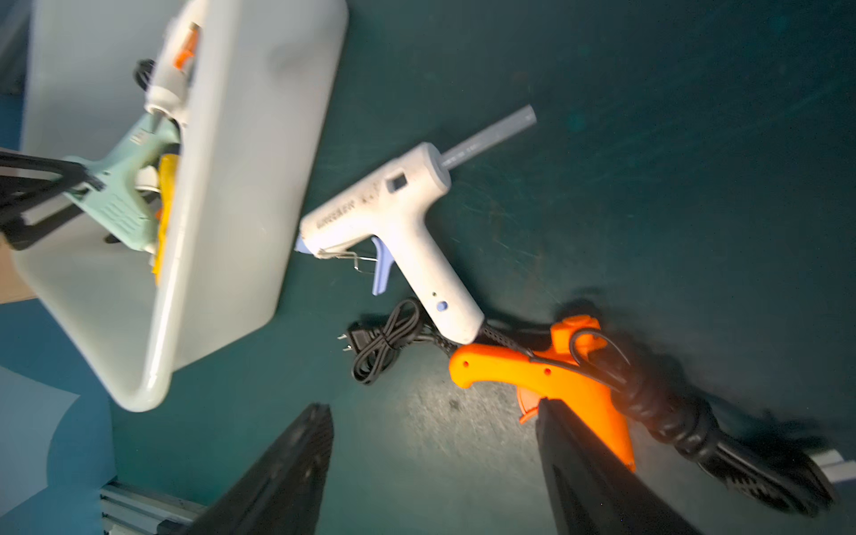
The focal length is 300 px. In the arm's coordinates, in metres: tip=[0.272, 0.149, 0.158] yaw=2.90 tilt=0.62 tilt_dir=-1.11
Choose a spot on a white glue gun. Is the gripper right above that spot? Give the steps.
White glue gun: at (381, 208)
Going straight down, the gripper lands at: (513, 323)
Offset right in the picture ~ -0.095 m
Offset up in the picture ~ 0.084 m
Picture right, in the arm's axes = (cos(yaw), sin(yaw)) = (cos(2.90), sin(2.90)) = (-0.971, 0.239)
Picture up, in the arm's axes = (-sin(yaw), cos(yaw)) = (-0.239, -0.971)
Move = offset right * picture right + offset up * picture up = -0.095 * (-0.971, 0.239) + 0.084 * (-0.239, -0.971) = (0.072, -0.104) m
New position = tip + move = (0.272, 0.149) + (0.072, -0.104) = (0.344, 0.045) m
Distance to move = sqrt(0.072**2 + (-0.104)**2) = 0.126 m
Lined up (within 0.02 m)? 0.126 >= 0.02, so no
